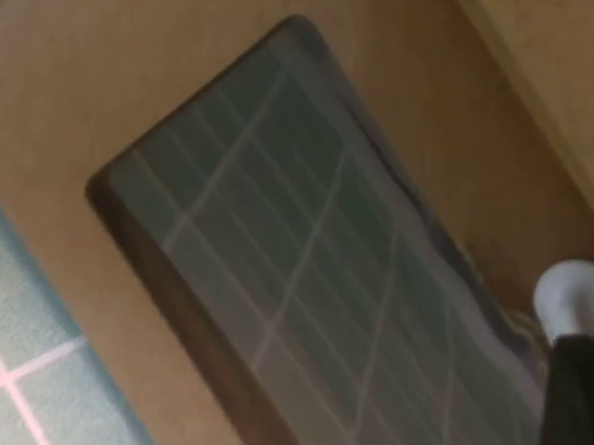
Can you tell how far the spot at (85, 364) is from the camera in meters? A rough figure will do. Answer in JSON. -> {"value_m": 0.24}
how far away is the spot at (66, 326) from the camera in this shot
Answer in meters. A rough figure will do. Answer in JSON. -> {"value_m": 0.24}
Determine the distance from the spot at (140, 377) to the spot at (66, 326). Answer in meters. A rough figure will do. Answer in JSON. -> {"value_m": 0.03}
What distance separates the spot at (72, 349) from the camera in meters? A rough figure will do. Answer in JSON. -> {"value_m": 0.24}
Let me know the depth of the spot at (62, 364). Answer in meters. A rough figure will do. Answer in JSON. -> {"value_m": 0.23}
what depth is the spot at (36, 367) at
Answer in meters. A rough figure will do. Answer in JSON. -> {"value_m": 0.23}
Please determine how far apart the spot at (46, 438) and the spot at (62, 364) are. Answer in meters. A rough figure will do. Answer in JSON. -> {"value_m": 0.02}
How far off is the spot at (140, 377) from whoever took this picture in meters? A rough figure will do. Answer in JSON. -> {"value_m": 0.22}
